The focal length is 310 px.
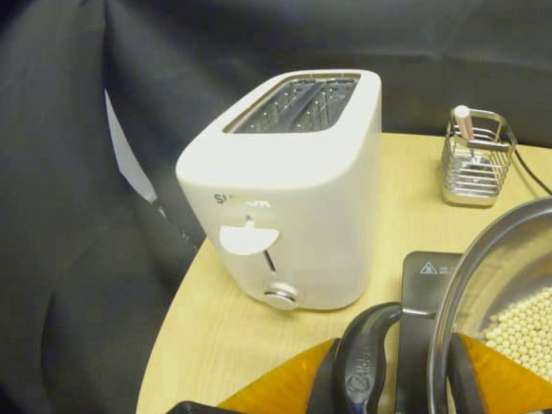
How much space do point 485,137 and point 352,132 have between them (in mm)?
270

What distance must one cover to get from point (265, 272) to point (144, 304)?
1.167 feet

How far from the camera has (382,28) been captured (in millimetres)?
356

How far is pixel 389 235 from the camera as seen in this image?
0.318 metres

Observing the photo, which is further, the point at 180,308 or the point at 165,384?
the point at 180,308

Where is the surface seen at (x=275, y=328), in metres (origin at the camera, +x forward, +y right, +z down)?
(0.259, -0.008, 0.123)

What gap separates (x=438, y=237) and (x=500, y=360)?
23.4 cm

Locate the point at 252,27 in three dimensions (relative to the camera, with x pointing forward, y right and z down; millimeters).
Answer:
(408, -68, -317)

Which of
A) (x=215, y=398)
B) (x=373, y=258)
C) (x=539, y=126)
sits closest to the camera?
(x=215, y=398)

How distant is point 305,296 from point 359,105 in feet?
0.576

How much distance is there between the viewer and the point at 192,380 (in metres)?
0.231

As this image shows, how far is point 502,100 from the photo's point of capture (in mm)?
361

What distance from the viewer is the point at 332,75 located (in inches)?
11.37

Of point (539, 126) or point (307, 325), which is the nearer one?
point (307, 325)

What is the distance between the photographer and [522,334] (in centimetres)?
14.0

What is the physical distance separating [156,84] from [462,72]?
1.753 ft

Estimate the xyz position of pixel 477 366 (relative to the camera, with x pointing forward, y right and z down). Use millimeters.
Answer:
(87, 74, 76)

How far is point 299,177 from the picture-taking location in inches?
6.26

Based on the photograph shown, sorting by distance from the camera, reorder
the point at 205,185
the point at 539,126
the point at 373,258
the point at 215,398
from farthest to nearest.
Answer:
the point at 539,126 > the point at 373,258 > the point at 215,398 > the point at 205,185

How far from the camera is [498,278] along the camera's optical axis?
0.520ft

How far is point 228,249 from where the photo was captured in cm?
17.6

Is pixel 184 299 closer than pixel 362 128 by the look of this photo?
No

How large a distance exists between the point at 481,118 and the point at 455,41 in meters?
0.152
